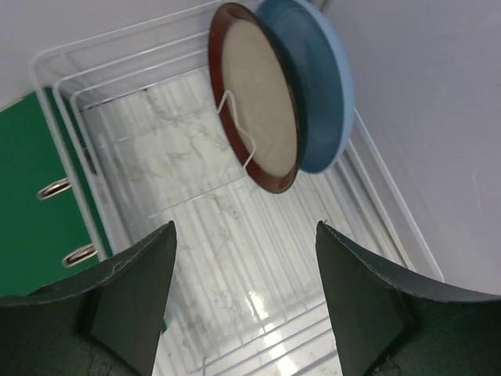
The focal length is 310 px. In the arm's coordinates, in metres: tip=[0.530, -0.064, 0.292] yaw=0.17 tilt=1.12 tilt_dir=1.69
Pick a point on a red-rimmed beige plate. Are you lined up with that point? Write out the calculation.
Red-rimmed beige plate: pixel (247, 66)
Spot straight below the gripper: (227, 255)
Offset right in the image: about 0.016 m
Offset up in the image: about 0.191 m
Image right, in the arm's axes = (cos(yaw), sin(yaw)) = (cos(0.17), sin(0.17)) = (0.986, 0.169)
Image up, in the arm's axes = (-sin(yaw), cos(yaw)) = (-0.169, 0.986)
Move = offset right * image right + offset up * image up = 0.016 * (0.986, 0.169) + 0.191 * (-0.169, 0.986) = (-0.017, 0.191) m
Target = tip + move = (0.530, -0.064) + (-0.017, 0.191) = (0.513, 0.127) m
Distance to move = sqrt((-0.017)^2 + 0.191^2) = 0.192 m
Lined up (within 0.02 m)? 0.192 >= 0.02, so no
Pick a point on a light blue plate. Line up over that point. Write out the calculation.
Light blue plate: pixel (301, 27)
Spot straight below the gripper: (227, 255)
Offset right in the image: about 0.063 m
Offset up in the image: about 0.204 m
Image right, in the arm's axes = (cos(yaw), sin(yaw)) = (cos(0.17), sin(0.17)) = (0.986, 0.169)
Image up, in the arm's axes = (-sin(yaw), cos(yaw)) = (-0.169, 0.986)
Move = offset right * image right + offset up * image up = 0.063 * (0.986, 0.169) + 0.204 * (-0.169, 0.986) = (0.028, 0.212) m
Target = tip + move = (0.530, -0.064) + (0.028, 0.212) = (0.558, 0.148) m
Distance to move = sqrt(0.028^2 + 0.212^2) = 0.214 m
Lined up already (within 0.02 m)? 0.214 >= 0.02, so no
